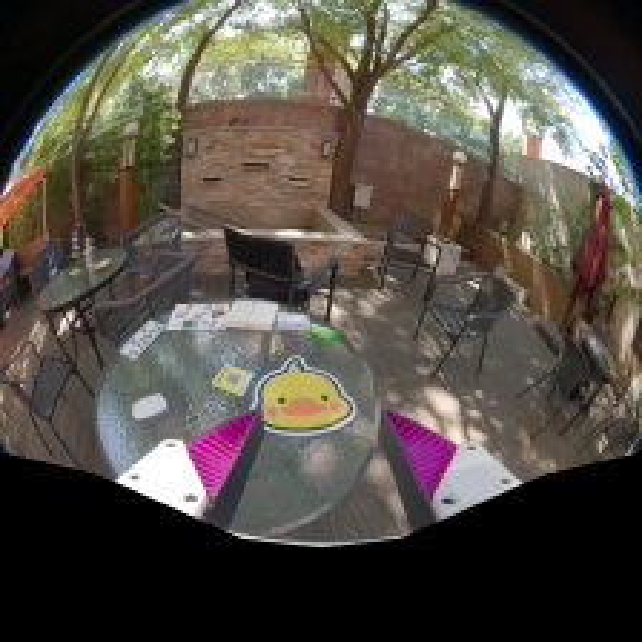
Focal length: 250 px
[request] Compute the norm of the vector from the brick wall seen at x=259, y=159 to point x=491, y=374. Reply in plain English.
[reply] Straight-line distance, the brick wall seen at x=259, y=159 to point x=491, y=374: 4.28 m.
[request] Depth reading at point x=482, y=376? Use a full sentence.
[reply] In camera coordinates, point x=482, y=376 has a depth of 1.77 m.
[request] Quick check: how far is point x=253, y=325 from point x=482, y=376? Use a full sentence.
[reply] From point x=253, y=325 to point x=482, y=376 it is 1.93 m.
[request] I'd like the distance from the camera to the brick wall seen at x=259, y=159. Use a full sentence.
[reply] The brick wall seen at x=259, y=159 has a depth from the camera of 3.37 m.
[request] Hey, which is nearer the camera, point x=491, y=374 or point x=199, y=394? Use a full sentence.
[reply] In the comparison between point x=491, y=374 and point x=199, y=394, the closer to the camera is point x=199, y=394.
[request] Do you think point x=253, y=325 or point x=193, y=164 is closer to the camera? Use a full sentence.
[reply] Of point x=253, y=325 and point x=193, y=164, the camera is closer to point x=253, y=325.
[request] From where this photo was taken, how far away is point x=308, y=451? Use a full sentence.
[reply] The photo places point x=308, y=451 at a depth of 0.47 m.
